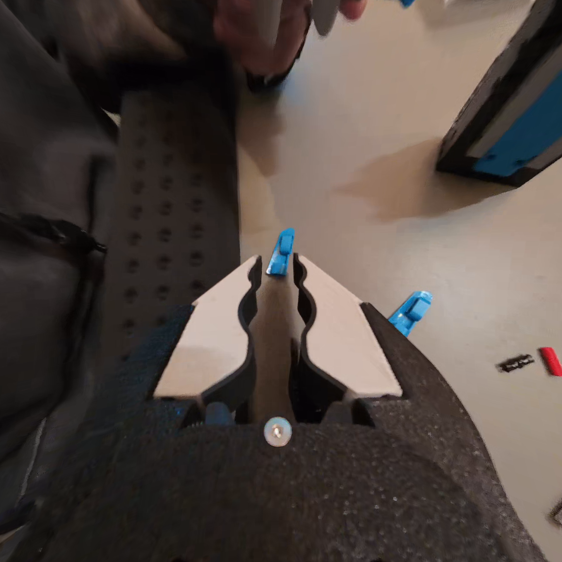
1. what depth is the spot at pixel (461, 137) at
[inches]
Looks like 5.8 in.
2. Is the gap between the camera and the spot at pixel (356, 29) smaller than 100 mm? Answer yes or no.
no
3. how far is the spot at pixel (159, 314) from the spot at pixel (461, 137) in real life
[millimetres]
Straight line: 224 mm.
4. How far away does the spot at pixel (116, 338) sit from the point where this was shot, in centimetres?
Estimated at 15.7 cm.
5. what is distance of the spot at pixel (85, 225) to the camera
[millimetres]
It's 215 mm away.
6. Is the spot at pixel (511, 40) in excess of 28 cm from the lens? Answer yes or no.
no
